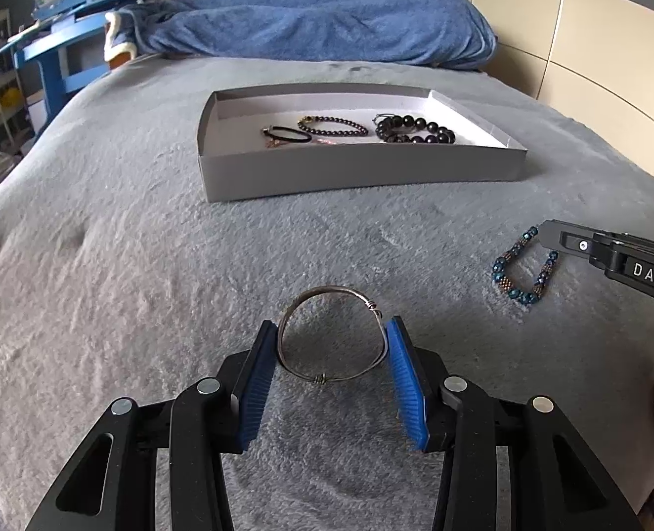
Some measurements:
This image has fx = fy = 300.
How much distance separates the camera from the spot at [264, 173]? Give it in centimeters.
18.8
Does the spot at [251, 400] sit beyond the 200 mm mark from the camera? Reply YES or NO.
NO
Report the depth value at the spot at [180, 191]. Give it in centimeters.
20.7
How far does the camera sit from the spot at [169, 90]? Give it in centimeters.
43.5
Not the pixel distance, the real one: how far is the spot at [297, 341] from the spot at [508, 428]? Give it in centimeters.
9.2
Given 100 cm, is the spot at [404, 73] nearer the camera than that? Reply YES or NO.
YES
